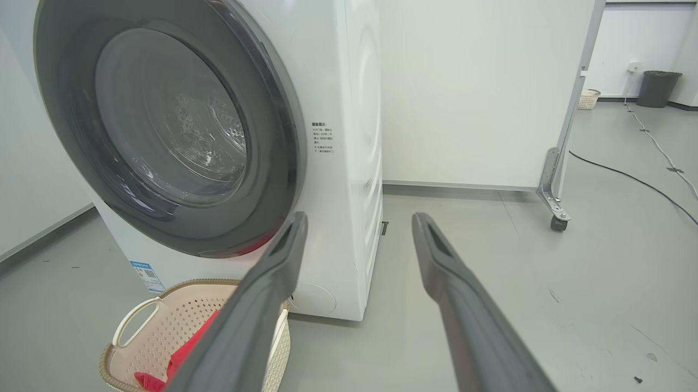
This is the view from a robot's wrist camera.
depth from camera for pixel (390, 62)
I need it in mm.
about 805 millimeters
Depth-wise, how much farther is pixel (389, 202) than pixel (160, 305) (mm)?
about 574 millimeters
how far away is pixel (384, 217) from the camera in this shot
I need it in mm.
about 1012 millimeters
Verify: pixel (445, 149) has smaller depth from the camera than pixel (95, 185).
nope
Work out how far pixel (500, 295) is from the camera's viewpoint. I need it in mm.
about 622 millimeters
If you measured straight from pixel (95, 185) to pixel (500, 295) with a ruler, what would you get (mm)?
about 890 millimeters
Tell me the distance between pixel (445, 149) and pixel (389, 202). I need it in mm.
about 319 millimeters
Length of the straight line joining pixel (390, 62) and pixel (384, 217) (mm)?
about 517 millimeters
